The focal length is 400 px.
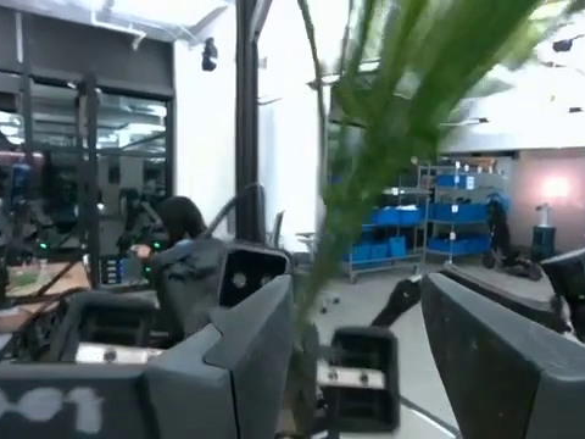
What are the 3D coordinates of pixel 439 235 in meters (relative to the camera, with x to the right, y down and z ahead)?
(2.227, 0.248, 5.806)

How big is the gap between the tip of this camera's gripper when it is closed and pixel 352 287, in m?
5.07

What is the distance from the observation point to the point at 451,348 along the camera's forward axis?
8.5cm

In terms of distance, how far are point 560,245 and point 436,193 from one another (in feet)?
5.76

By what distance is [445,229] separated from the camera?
226.45 inches

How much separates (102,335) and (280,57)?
13.876ft

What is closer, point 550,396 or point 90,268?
point 550,396

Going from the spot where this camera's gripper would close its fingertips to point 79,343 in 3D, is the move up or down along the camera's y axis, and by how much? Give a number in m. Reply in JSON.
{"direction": "down", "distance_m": 0.045}

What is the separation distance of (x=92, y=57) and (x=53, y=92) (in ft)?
1.75

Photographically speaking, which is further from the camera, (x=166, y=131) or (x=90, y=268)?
(x=166, y=131)

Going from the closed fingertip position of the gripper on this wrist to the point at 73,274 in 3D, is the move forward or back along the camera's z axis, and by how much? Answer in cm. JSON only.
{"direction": "forward", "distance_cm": 196.0}

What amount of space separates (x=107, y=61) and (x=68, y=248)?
9.257ft

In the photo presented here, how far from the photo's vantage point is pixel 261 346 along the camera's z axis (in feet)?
0.24

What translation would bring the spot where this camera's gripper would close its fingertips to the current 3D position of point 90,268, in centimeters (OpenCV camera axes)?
(-108.9, 24.4, 208.1)

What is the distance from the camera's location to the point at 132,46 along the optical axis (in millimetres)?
4452

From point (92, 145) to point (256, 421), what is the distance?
2.35 m

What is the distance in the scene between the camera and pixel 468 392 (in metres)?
0.08

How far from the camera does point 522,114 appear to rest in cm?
488.0

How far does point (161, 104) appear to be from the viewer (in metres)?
4.62

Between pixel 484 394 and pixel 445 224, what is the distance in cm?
610.2

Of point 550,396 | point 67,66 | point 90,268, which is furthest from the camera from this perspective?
point 67,66

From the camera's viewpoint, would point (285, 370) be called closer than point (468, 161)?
Yes

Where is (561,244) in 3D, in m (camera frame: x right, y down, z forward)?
(3.486, 0.323, 4.810)

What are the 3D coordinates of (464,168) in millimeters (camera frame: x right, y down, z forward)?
(2510, -737, 5545)

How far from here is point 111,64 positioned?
4373 millimetres

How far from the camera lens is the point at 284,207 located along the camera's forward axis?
438.6 cm

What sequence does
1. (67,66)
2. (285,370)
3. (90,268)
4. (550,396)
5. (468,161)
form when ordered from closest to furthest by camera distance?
(550,396) → (285,370) → (90,268) → (67,66) → (468,161)
